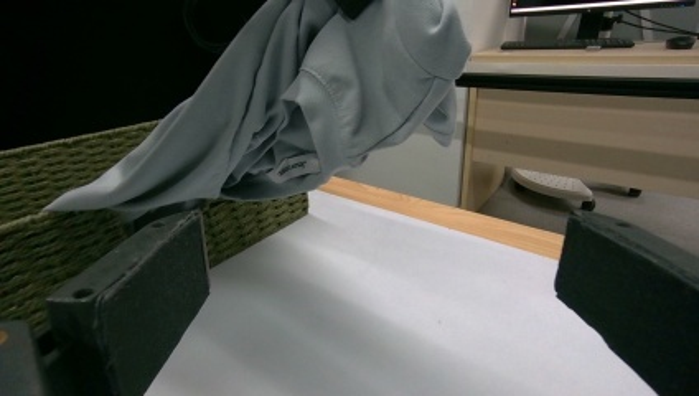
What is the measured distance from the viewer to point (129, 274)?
0.063 m

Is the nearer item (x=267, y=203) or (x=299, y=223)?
(x=267, y=203)

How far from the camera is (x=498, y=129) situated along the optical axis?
1.374 metres

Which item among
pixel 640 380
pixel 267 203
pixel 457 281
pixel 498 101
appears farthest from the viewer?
pixel 498 101

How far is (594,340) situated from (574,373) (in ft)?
0.140

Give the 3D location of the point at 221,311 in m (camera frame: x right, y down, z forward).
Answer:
(-0.119, 0.106, 0.333)

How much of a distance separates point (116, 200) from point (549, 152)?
4.529 feet

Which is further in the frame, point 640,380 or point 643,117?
point 643,117

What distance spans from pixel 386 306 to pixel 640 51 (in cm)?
128.7

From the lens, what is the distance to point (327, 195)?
1.829 feet

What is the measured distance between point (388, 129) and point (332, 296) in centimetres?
19.2

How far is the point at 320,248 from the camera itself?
0.423 m

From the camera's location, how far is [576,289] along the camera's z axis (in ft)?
0.282

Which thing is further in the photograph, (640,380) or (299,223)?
(299,223)

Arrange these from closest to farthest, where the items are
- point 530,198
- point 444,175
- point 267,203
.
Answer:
point 267,203
point 444,175
point 530,198

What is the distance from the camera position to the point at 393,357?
27.8 cm

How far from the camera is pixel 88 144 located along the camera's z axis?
1.608ft

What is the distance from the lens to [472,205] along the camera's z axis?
1625mm

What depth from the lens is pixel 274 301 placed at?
34.3 cm

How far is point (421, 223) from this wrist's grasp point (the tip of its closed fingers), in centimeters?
36.5

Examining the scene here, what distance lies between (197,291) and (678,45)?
1515 millimetres

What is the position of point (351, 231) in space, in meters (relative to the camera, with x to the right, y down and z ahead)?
(0.004, 0.043, 0.454)

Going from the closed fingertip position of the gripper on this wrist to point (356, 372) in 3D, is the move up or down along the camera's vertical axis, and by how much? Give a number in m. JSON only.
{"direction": "down", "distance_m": 0.124}

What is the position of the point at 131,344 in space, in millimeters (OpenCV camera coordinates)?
(-38, 26, 63)

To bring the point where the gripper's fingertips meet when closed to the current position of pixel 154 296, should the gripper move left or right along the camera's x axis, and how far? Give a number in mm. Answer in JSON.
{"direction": "left", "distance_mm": 47}

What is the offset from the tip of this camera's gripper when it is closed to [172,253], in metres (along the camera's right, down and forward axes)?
(-0.047, 0.005, -0.036)

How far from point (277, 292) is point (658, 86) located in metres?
0.965
